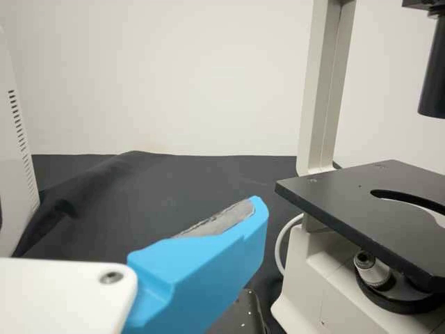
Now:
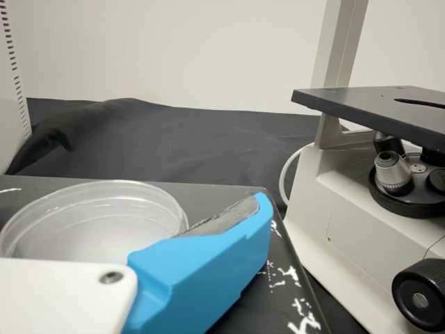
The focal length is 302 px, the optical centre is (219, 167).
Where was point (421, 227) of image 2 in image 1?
[405, 323]
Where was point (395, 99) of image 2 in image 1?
[371, 192]
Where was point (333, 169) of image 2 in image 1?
[322, 250]
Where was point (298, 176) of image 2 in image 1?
[290, 254]
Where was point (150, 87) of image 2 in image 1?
[153, 141]
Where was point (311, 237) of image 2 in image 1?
[307, 318]
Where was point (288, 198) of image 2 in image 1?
[283, 268]
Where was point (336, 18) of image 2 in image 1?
[310, 116]
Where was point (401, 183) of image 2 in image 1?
[381, 282]
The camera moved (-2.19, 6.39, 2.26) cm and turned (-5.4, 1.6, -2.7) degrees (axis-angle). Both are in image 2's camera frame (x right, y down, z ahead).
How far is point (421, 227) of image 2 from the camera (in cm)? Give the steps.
In image 1: (405, 323)
Lens distortion: small
Without the rotation = (405, 323) rotated by (5.4, -1.6, 2.7) degrees = (379, 294)
Shift in y = 294 - 227 = 67 px
Pixels from centre = 294 - 167 = 127 px
Depth = (focal length * move down - pixels from centre * move ahead) / shift = (302 * 6.39 - 127 * 2.26) / 67 = (1929.78 - 287.02) / 67 = 1642.76 / 67 = 24.5 cm
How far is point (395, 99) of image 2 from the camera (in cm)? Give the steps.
In image 1: (371, 192)
Lens distortion: small
Without the rotation = (371, 192) rotated by (5.4, -1.6, 2.7) degrees = (359, 170)
Shift in y = 170 - 99 = 71 px
Pixels from centre = 170 - 167 = 3 px
Depth = (focal length * move down - pixels from centre * move ahead) / shift = (302 * 6.39 - 3 * 2.26) / 71 = (1929.78 - 6.78) / 71 = 1923 / 71 = 27.1 cm
